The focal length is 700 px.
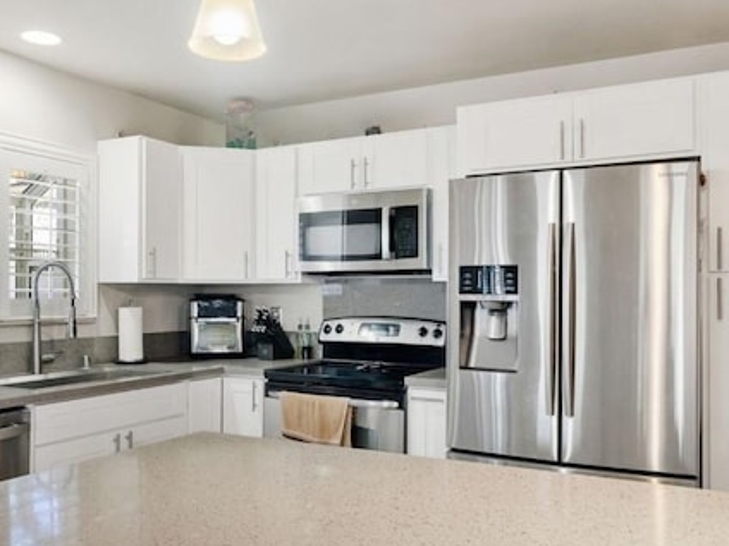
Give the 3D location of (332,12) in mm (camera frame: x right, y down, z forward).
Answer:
(-134, -1064, 2878)

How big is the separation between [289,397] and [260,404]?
0.25 metres

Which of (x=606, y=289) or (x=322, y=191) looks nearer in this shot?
(x=606, y=289)

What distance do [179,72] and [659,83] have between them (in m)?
2.26

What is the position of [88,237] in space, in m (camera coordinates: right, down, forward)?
(-1.49, -0.19, 3.67)

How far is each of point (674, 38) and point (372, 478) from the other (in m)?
2.77

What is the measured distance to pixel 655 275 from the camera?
2.64 metres

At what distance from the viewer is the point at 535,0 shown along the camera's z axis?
2.83 metres

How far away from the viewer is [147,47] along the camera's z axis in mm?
3188

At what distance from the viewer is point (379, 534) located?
3.50ft

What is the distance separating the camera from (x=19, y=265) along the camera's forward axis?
10.7 ft

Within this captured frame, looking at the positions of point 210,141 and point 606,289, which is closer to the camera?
point 606,289

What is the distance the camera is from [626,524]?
3.79 feet

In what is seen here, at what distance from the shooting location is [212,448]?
1.62m

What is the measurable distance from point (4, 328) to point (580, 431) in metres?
2.59

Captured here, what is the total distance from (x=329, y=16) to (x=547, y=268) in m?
1.36

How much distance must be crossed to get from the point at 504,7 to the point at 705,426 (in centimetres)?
179

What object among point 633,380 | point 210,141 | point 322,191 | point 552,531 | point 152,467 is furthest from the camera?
point 210,141

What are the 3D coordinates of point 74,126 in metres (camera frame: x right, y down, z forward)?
(-1.52, -0.77, 3.58)

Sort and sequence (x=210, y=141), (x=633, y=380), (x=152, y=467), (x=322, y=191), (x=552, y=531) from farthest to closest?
(x=210, y=141)
(x=322, y=191)
(x=633, y=380)
(x=152, y=467)
(x=552, y=531)

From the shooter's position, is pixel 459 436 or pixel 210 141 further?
pixel 210 141

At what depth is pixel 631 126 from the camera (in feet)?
9.32

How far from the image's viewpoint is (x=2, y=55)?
318 cm
